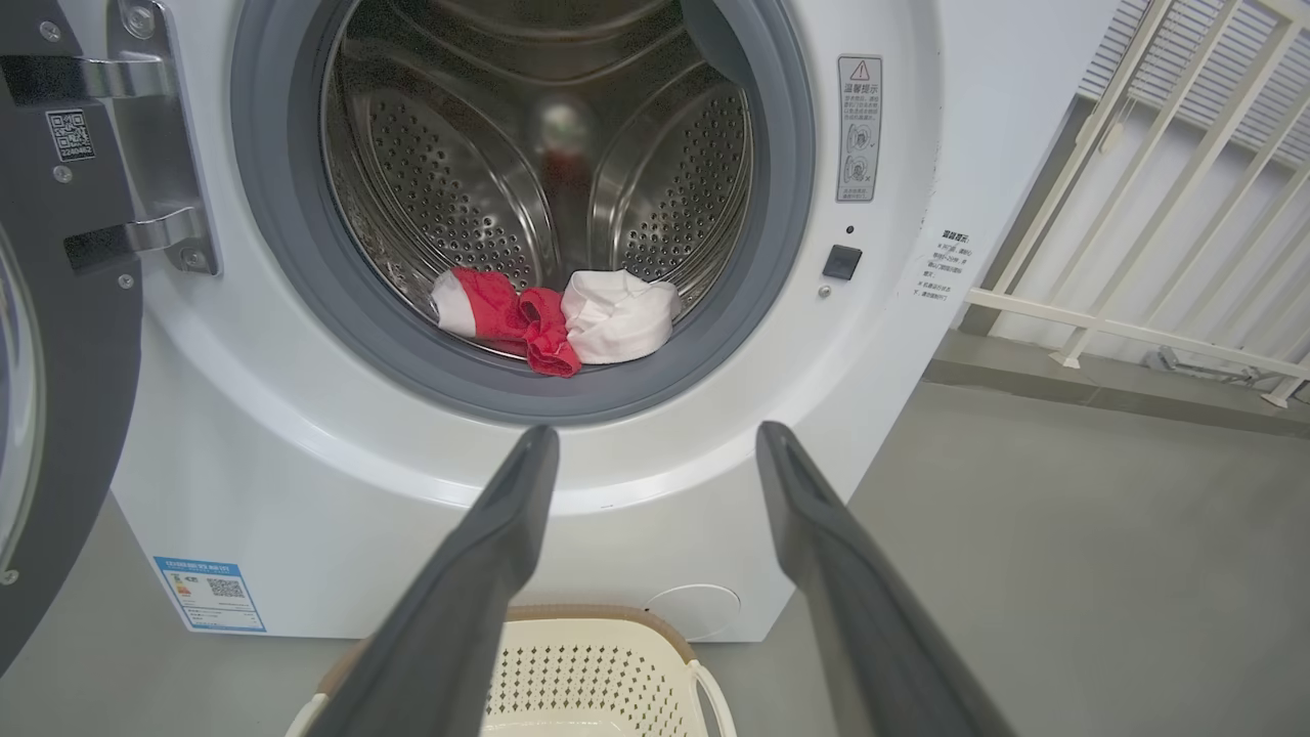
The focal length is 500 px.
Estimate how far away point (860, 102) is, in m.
0.278
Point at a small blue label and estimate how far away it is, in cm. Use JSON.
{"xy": [207, 584], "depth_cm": 40.7}
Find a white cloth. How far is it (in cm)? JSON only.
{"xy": [620, 310], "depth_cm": 40.5}
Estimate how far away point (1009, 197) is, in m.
0.303
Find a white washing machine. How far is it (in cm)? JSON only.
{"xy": [771, 152], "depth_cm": 29.2}
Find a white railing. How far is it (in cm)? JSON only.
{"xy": [1175, 277], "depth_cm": 131.8}
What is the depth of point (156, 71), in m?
0.221
